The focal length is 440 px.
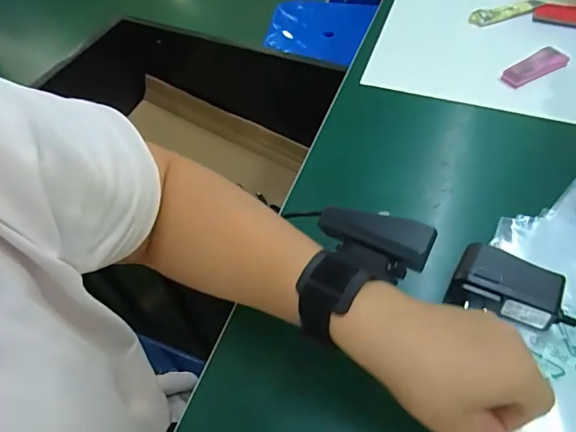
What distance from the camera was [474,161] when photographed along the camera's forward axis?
0.492 meters

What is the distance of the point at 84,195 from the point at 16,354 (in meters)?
0.075

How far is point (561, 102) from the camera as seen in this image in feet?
1.574

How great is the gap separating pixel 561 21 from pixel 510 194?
0.848 feet

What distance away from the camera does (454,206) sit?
0.511 meters

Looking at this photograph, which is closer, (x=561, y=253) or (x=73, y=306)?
(x=73, y=306)

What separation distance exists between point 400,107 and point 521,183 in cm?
16.0

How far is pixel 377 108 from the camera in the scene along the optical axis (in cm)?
49.4

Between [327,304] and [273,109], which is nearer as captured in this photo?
[327,304]

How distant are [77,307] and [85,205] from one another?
0.175ft

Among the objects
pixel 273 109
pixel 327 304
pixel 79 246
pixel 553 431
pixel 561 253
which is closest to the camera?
pixel 79 246

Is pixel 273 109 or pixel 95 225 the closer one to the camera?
pixel 95 225

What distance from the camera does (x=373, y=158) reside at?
1.705ft

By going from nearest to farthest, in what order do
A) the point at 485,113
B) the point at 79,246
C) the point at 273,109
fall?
1. the point at 79,246
2. the point at 485,113
3. the point at 273,109

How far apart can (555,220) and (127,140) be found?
0.347 meters

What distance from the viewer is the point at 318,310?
24.1cm

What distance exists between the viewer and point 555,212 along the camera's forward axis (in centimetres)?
37.7

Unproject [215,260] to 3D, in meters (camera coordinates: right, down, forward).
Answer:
(-0.048, 0.030, 0.297)

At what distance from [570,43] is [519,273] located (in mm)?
384

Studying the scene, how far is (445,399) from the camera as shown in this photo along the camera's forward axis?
0.721ft

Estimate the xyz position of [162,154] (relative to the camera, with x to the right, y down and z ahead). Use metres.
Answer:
(-0.088, -0.043, 0.317)

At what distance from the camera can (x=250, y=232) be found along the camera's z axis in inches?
11.22

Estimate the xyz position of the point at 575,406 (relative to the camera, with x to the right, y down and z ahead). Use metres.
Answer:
(0.189, 0.125, 0.273)
